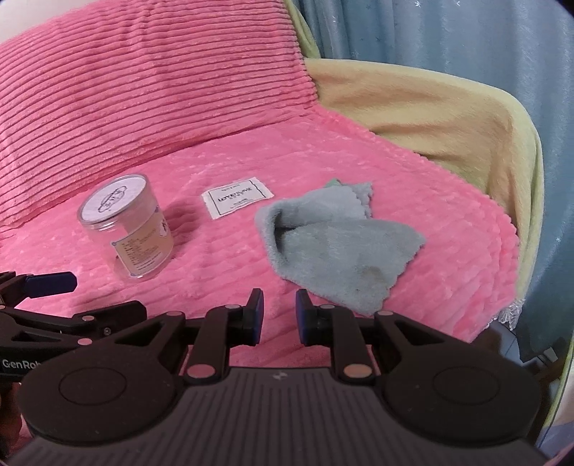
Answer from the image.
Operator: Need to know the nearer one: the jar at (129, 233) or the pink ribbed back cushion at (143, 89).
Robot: That would be the jar.
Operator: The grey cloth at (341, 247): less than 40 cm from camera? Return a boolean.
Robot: True
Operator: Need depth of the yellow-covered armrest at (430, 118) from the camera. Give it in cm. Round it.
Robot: 36 cm.
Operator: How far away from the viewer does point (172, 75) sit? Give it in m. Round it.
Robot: Somewhere near 0.44 m.
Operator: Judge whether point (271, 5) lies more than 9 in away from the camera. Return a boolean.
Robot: True
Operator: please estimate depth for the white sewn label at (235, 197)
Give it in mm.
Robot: Estimated at 345 mm.
